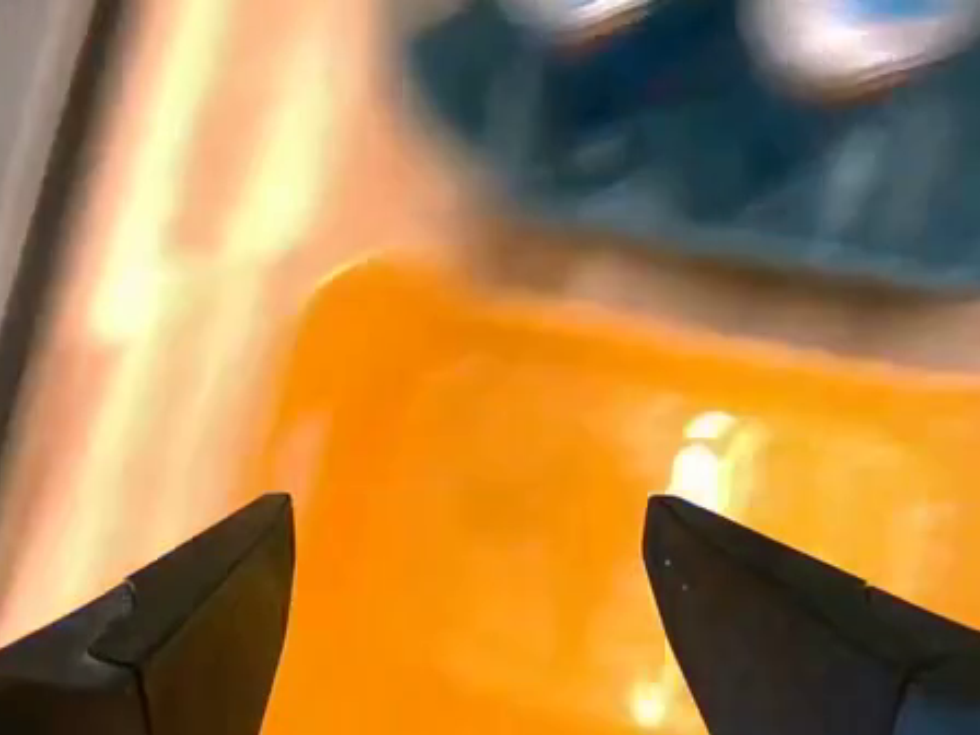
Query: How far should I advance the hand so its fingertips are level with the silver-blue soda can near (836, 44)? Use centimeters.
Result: 11.7
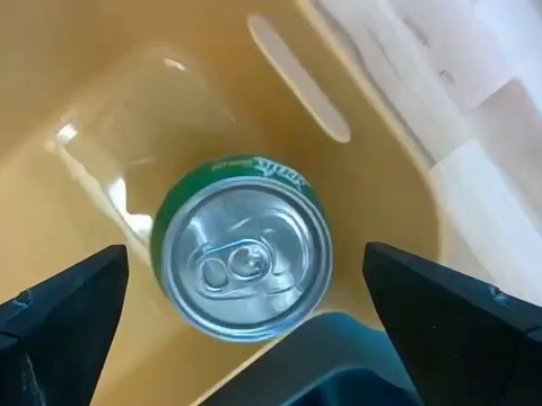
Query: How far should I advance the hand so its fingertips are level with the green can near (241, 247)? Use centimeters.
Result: 0.6
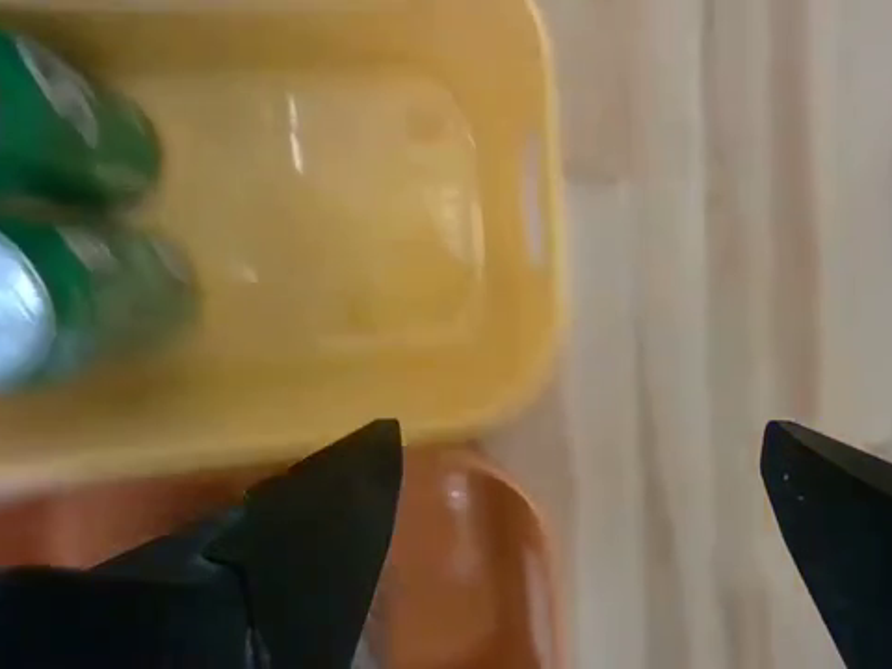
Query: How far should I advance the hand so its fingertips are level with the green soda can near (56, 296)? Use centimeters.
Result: 10.2
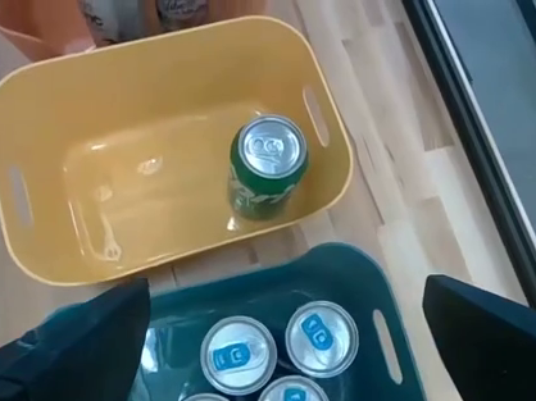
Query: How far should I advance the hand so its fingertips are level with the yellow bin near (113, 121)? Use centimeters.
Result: 34.2
